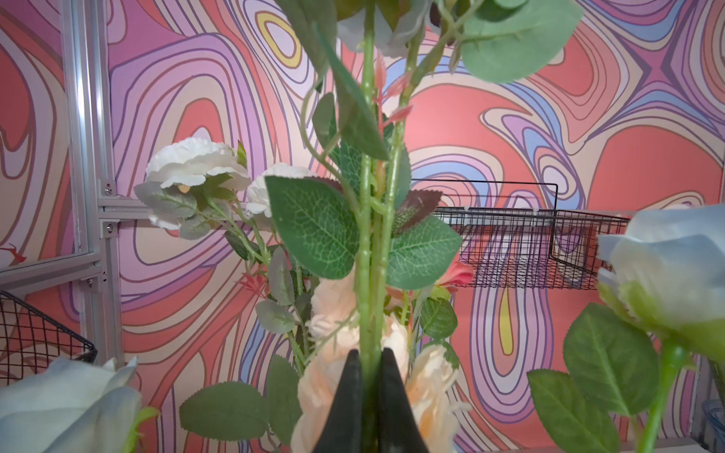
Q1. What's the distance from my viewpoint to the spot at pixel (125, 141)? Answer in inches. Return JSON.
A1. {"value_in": 17.1}

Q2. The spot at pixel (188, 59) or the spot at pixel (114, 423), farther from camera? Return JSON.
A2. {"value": "spot at pixel (188, 59)"}

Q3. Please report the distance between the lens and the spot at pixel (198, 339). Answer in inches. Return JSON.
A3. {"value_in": 18.6}

